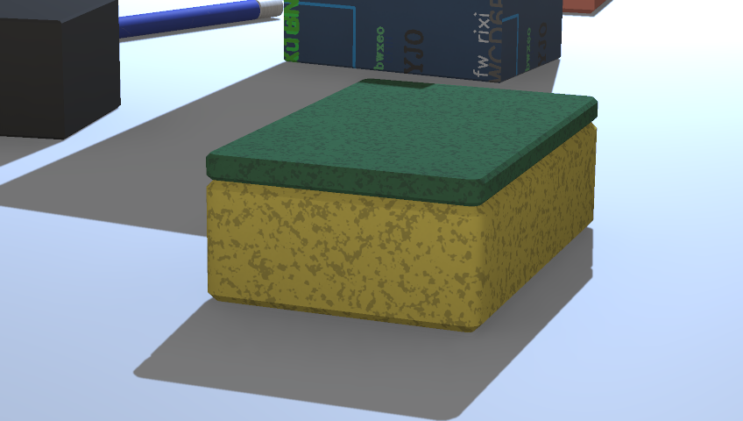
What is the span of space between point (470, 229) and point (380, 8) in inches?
12.48

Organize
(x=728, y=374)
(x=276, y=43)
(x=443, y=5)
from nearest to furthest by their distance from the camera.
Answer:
(x=728, y=374) < (x=443, y=5) < (x=276, y=43)

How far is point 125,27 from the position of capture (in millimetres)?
793

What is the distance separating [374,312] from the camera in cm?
43.5

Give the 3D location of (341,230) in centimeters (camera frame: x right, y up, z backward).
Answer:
(-0.7, -0.4, -43.3)

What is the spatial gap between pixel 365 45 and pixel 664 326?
1.047 feet

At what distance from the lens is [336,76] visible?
0.723 metres

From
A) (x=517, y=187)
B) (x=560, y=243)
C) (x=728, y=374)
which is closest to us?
(x=728, y=374)

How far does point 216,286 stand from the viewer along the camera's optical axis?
0.448 m

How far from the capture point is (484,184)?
42.1 cm

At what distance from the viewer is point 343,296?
1.433ft

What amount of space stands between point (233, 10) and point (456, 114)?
0.360 m

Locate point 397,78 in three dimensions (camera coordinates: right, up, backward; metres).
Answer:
(0.010, 0.049, -0.721)

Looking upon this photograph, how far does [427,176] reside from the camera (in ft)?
1.389

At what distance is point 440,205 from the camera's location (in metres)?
0.425

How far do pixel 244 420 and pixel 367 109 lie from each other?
0.136 meters

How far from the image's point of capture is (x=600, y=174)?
0.577m

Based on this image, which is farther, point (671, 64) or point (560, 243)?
point (671, 64)

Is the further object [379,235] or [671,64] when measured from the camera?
[671,64]

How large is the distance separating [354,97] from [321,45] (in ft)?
0.787

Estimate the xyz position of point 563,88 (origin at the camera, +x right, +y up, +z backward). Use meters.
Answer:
(0.070, 0.044, -0.706)

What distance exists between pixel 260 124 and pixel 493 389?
262 millimetres

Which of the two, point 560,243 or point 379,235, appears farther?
point 560,243
